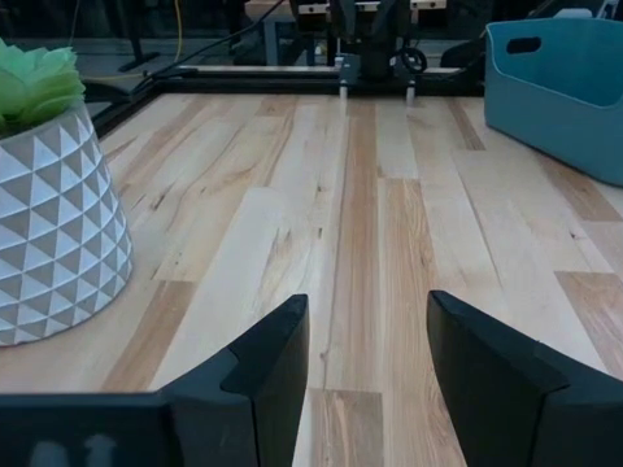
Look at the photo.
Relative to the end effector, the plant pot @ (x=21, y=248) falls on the left.
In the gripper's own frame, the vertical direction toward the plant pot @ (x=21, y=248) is down.
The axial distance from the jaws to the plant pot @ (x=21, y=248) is 4.7 inches.
